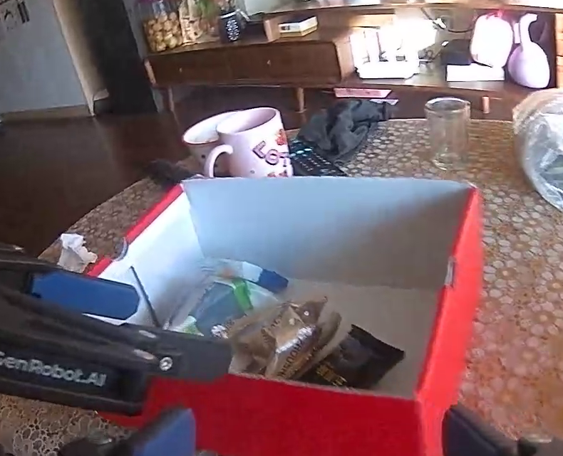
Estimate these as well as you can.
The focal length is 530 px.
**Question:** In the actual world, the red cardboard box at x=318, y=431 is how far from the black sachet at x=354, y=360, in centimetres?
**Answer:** Looks like 8.8 centimetres.

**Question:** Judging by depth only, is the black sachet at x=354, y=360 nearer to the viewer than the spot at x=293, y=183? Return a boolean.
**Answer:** true

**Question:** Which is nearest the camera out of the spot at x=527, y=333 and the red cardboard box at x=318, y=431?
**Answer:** It's the red cardboard box at x=318, y=431.

